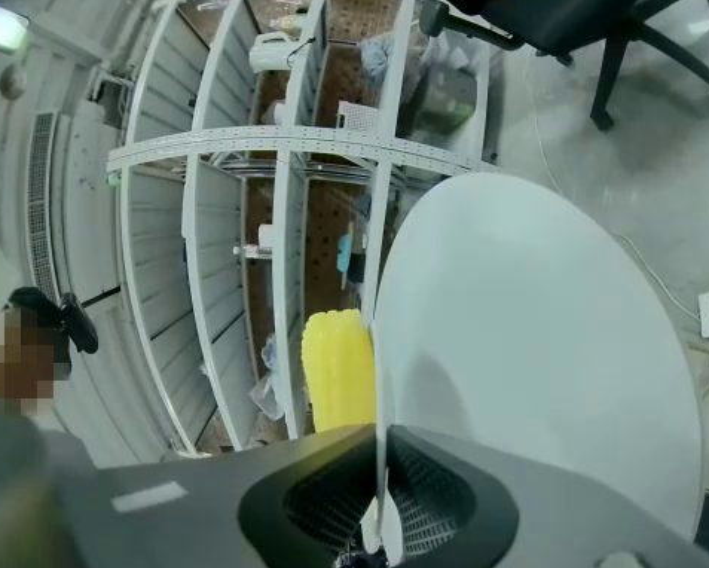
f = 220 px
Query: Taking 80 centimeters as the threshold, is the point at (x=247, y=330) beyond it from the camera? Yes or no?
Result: yes
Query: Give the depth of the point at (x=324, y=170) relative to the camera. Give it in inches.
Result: That's 61.5 inches.
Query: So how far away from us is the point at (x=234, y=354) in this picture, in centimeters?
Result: About 155.6 centimeters from the camera.
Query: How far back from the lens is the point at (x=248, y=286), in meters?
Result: Roughly 1.827 meters from the viewpoint.
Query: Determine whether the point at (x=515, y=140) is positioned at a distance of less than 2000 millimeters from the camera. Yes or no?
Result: yes
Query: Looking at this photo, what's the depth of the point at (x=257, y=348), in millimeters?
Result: 1953 millimeters from the camera.
